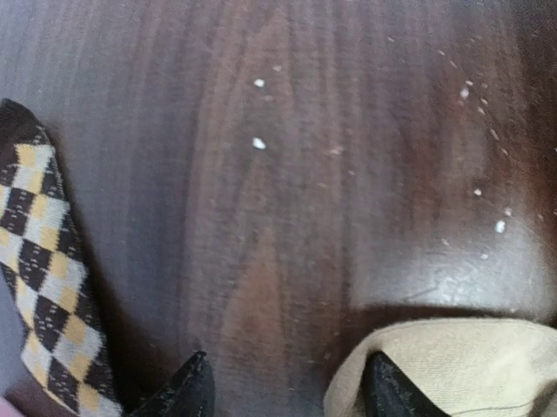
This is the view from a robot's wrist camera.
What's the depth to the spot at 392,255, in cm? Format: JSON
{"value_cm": 9}
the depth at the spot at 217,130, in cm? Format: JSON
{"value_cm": 10}
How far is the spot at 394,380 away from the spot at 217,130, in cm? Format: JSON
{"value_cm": 10}
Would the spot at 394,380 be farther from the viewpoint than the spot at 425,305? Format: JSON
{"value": false}
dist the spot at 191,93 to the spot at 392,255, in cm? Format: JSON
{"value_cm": 9}
